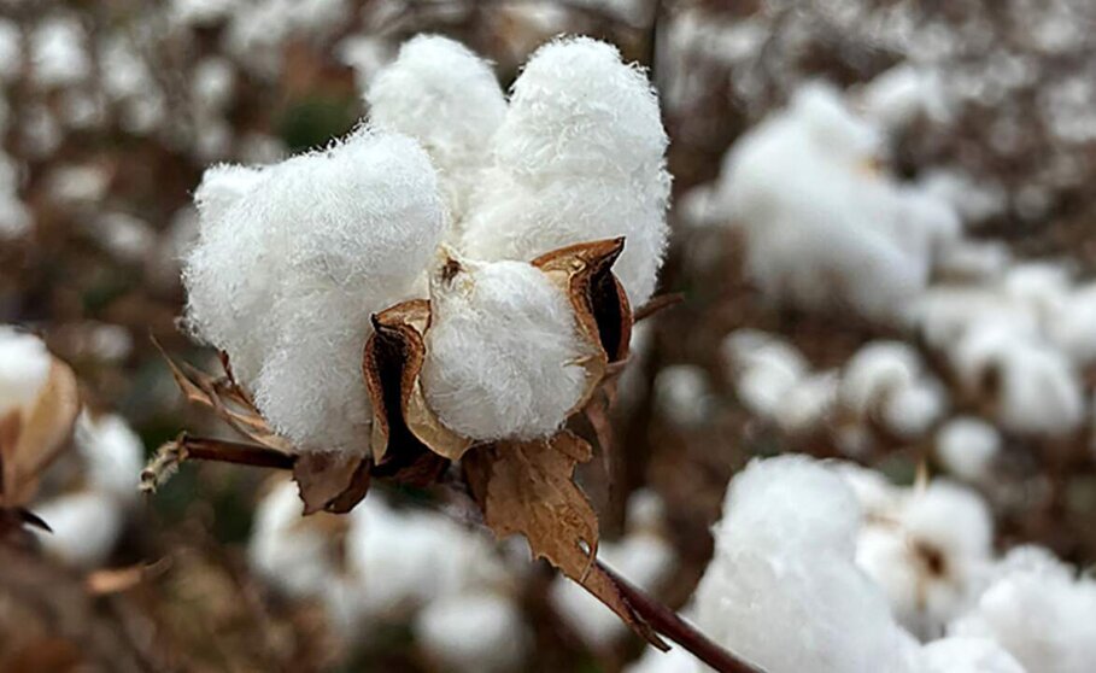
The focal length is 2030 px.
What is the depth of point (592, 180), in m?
0.313
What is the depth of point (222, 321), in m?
0.310
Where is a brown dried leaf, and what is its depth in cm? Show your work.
Pixel: (546, 511)
Edges: (493, 444), (657, 644)
Span in pixels = √((657 - 493)² + (644 - 444)²) = 259 px
Physical span ≈ 3.9 cm
Depth = focal length × physical span / span in pixels = 2030 × 3.9 / 259 = 30.6 cm
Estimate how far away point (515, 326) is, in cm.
30.0
